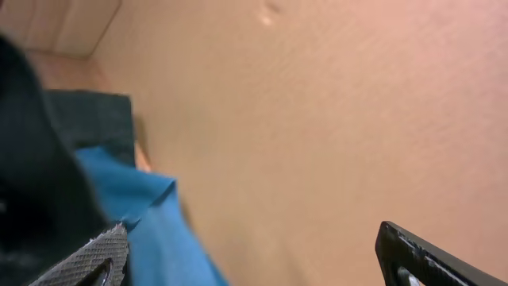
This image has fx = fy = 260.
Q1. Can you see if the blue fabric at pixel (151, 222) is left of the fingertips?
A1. Yes.

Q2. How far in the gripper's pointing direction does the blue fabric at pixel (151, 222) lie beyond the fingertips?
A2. Close to 9.8 cm.

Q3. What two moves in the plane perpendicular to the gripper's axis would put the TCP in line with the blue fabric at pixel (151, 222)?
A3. It's 8.9 cm to the left and 8.7 cm down in the gripper's frame.

